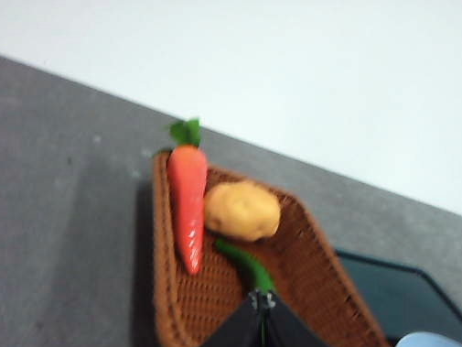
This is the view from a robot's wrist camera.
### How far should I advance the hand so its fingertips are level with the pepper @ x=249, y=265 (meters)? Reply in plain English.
Moving straight along its axis, the tool tip reaches the level of the pepper @ x=249, y=265 after 0.246 m.

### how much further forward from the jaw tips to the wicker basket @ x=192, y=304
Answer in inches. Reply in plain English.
Moving straight along its axis, the tool tip reaches the level of the wicker basket @ x=192, y=304 after 7.4 in.

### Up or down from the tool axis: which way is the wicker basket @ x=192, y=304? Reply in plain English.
In the tool frame, the vertical direction toward the wicker basket @ x=192, y=304 is down.

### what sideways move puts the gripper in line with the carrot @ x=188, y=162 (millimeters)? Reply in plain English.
The horizontal offset in the image from the tool tip to the carrot @ x=188, y=162 is 77 mm to the left.

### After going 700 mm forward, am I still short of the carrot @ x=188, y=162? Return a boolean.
False

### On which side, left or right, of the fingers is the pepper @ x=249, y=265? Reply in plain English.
To bring the tool in line with the pepper @ x=249, y=265, nudge it left.

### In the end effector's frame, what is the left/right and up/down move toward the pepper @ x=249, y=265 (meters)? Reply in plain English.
The sideways and vertical offset from the gripper's axis to the pepper @ x=249, y=265 is 0.013 m to the left and 0.110 m down.

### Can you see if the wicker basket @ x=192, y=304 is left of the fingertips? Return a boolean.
True

